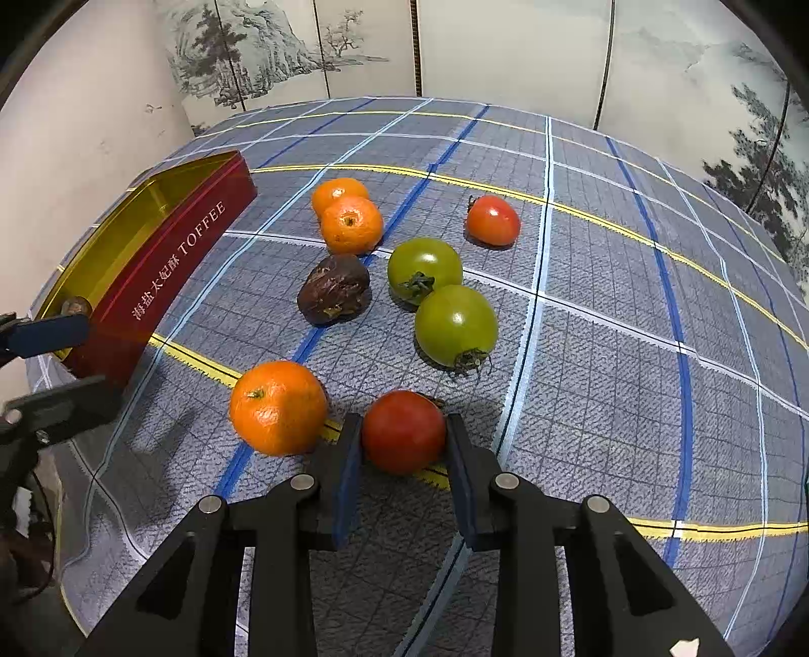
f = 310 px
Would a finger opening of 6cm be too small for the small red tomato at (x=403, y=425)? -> No
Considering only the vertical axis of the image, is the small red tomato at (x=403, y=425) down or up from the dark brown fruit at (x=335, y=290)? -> Down
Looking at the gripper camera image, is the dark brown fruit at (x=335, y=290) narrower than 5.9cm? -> Yes
